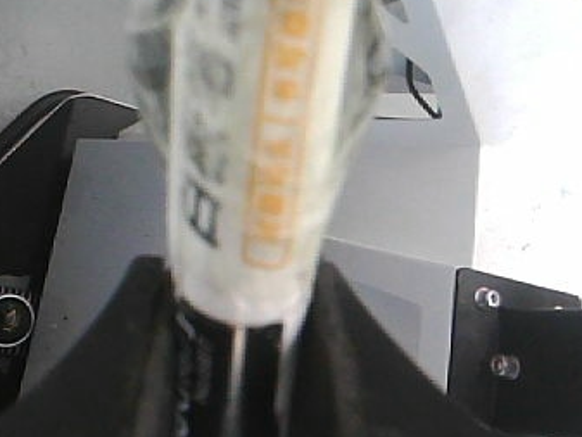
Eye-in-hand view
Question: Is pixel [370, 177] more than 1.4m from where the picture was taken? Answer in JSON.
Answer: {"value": false}

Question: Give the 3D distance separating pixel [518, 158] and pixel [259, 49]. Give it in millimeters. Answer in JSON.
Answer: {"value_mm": 473}

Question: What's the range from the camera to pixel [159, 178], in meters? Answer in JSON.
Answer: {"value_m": 0.752}

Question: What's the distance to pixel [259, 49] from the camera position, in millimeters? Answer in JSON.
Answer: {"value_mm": 71}

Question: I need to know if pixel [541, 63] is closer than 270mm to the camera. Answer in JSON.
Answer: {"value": false}

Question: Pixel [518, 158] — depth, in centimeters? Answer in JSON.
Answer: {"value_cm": 52.2}

